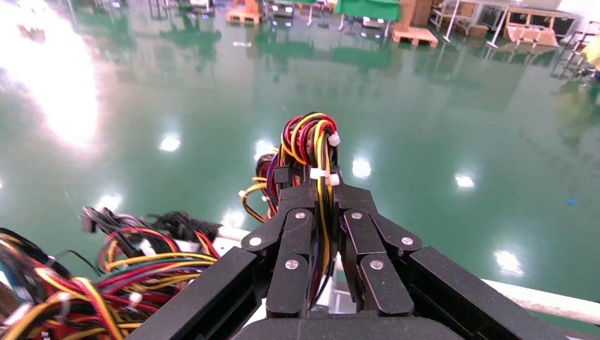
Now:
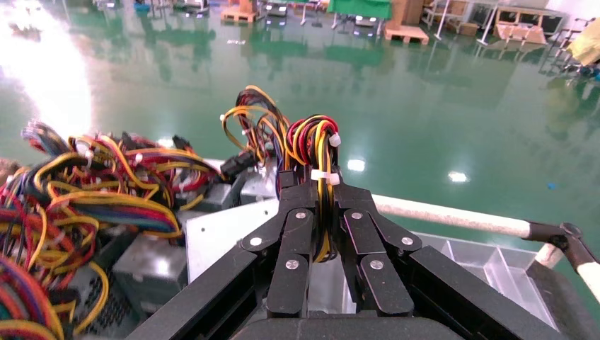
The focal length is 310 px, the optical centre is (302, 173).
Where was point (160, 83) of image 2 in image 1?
[165, 87]
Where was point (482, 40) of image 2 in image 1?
[492, 43]
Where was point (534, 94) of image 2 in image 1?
[546, 99]
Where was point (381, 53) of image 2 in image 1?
[388, 55]
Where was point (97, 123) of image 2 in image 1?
[102, 131]
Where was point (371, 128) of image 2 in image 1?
[379, 135]
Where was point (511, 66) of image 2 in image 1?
[521, 69]
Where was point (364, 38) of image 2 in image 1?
[371, 40]
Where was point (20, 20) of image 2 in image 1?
[26, 21]
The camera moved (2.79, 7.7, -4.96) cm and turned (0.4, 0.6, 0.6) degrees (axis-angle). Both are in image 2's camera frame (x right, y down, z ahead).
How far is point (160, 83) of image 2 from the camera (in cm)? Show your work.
Same point in image 1: (165, 87)
Lens distortion: small
With the camera's turn undone = (165, 87) rotated by (-0.4, -0.6, -0.6) degrees = (160, 90)
Shift in y = 90 − 83 = 7 px, too small to triangulate
Estimated depth ≈ 301.8 cm
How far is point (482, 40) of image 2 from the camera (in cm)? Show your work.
Same point in image 1: (492, 43)
Lens distortion: small
With the camera's turn undone = (492, 43) rotated by (-0.4, -0.6, -0.6) degrees = (486, 44)
Shift in x = 486 − 482 = 4 px, too small to triangulate
Estimated depth ≈ 568.4 cm
